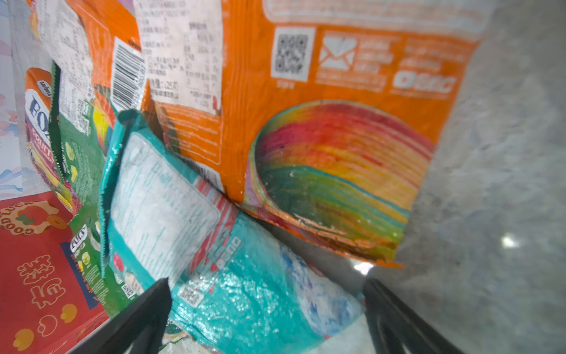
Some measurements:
| shift to point the jaws at the orange packet near (306, 92) | right by 12 mm, up by 82 mm |
